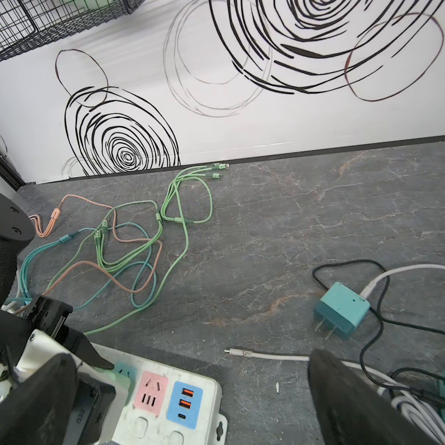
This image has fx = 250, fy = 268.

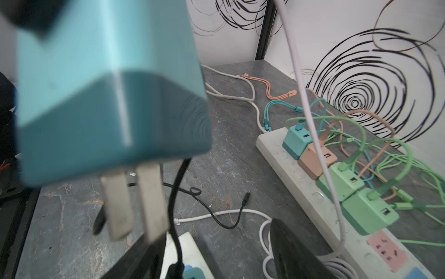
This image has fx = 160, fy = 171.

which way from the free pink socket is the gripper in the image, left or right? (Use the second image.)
Left
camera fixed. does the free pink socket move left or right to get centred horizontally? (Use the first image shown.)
Right
